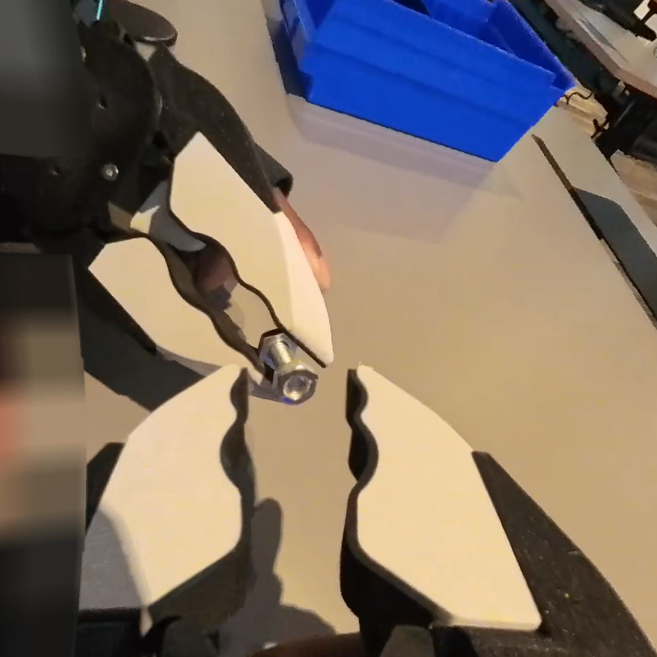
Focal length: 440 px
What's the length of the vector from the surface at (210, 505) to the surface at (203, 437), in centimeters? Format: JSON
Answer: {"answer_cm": 2.0}
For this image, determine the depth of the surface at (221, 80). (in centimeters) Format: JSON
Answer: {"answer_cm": 44.9}
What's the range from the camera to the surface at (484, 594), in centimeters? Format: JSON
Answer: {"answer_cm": 6.0}
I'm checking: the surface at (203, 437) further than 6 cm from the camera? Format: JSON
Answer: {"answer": true}
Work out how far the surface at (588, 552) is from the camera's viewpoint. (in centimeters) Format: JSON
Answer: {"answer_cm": 27.3}
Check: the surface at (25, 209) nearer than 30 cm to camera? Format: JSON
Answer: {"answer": true}
